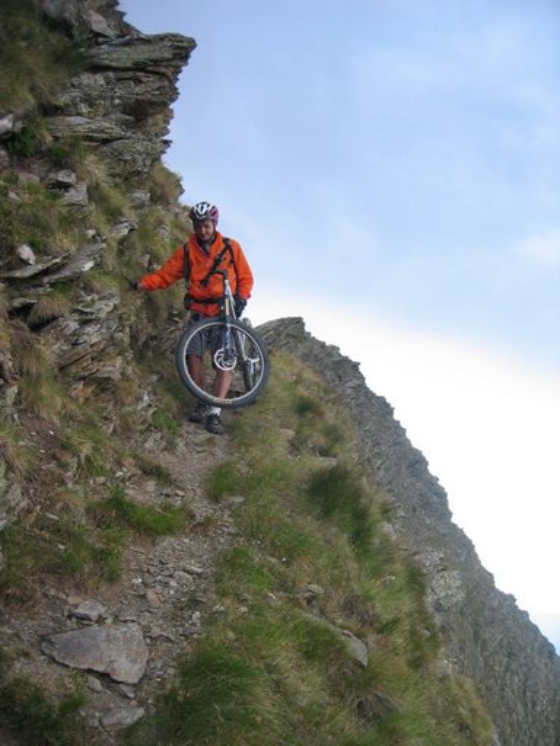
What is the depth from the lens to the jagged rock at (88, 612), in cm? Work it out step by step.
Opposite edges: (71, 611), (105, 611)
Physical size across the view: about 29.6 cm
Size in pixels = 105 - 71 = 34 px
Focal length: about 640 px
Depth = focal length * physical size / size in pixels = 640 * 29.6 / 34 = 557.2 cm
